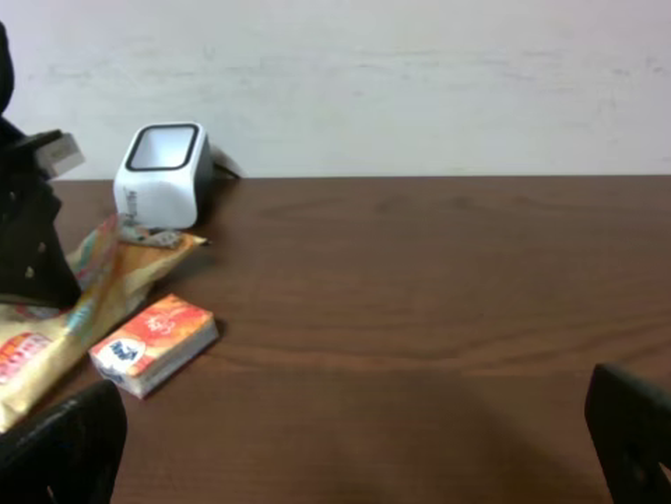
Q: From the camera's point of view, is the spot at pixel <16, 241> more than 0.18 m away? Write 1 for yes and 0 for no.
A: 1
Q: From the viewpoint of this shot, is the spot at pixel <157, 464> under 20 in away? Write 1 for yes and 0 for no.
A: 1
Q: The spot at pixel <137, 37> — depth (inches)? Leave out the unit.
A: 21.3
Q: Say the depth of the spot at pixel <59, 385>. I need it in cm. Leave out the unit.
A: 31.8
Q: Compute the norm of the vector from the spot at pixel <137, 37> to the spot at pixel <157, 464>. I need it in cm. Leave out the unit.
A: 48.8
